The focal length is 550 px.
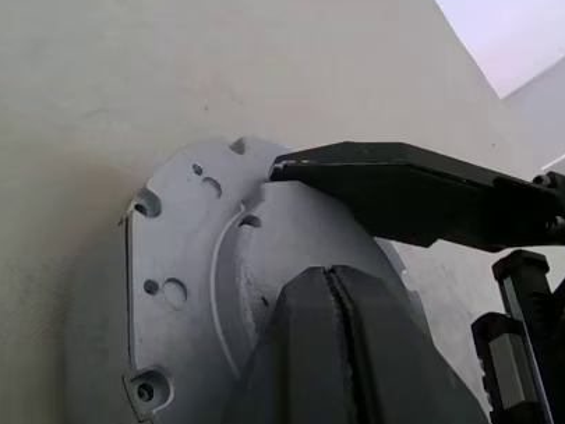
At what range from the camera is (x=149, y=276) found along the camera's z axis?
0.091 metres

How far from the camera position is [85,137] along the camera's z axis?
0.456ft

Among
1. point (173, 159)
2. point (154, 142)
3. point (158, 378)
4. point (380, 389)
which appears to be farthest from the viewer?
point (154, 142)

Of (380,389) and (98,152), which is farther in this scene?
(98,152)

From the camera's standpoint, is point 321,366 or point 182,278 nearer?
point 321,366

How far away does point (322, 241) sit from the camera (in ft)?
0.417

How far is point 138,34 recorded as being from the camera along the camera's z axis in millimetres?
176

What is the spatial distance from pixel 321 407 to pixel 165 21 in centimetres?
16.3

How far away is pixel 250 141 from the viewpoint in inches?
5.28

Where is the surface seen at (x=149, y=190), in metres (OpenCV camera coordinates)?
(-0.025, -0.004, 0.102)

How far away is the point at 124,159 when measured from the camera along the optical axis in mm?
145

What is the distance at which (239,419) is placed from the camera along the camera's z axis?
0.211ft

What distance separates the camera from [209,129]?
7.10 inches

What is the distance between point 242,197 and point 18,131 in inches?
2.11

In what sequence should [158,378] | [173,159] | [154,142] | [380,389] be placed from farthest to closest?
[154,142]
[173,159]
[158,378]
[380,389]

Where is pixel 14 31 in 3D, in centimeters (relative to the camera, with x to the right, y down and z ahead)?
(-6.8, -4.6, 13.8)

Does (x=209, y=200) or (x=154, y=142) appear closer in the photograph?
(x=209, y=200)

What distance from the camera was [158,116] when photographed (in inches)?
6.45

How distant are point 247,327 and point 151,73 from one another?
104 millimetres

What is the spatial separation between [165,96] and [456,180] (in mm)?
90

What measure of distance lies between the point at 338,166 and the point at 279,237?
0.026m

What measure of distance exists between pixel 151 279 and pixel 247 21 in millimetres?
168

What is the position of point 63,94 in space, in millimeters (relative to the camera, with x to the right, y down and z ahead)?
(-56, -30, 140)
